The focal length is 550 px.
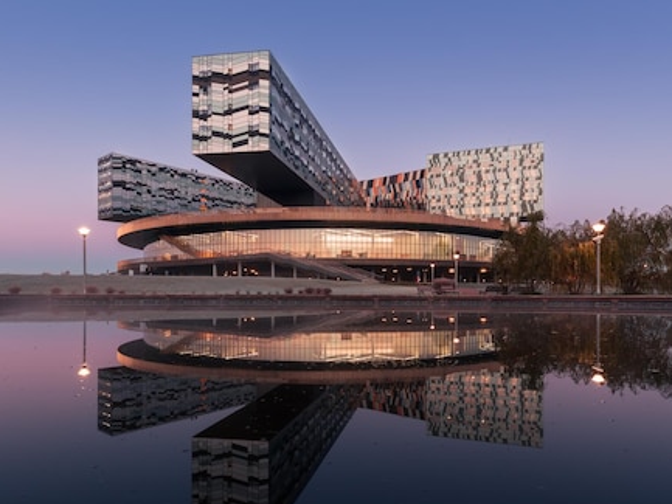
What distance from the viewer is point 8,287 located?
53.2 metres

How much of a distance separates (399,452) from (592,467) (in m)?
2.25

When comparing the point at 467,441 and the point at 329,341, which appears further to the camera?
the point at 329,341

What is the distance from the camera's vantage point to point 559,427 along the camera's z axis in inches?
304

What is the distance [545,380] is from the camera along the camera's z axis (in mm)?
11144

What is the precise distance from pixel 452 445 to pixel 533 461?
107 cm

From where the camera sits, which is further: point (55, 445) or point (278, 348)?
point (278, 348)

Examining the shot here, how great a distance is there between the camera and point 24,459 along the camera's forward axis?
6594 mm

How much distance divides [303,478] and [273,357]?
881cm

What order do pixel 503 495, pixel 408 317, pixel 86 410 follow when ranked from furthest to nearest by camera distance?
pixel 408 317, pixel 86 410, pixel 503 495

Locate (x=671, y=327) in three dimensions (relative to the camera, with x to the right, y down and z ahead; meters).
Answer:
(14.48, 3.30, 22.84)

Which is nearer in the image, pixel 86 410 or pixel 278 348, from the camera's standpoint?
pixel 86 410

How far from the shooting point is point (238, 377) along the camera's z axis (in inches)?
450

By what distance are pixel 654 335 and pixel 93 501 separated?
20.3 m

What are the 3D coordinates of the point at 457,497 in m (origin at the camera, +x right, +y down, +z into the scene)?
(1.20, 2.44, 5.25)

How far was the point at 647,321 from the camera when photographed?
2619 centimetres

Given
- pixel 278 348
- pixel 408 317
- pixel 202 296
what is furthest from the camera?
pixel 202 296

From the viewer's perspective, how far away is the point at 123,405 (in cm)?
923

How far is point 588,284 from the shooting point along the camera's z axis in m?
46.3

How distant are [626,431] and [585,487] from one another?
8.38 feet

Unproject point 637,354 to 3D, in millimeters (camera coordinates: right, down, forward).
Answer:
(8497, 2900, 14917)

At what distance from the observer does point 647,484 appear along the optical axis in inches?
218

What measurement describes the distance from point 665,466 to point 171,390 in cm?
809
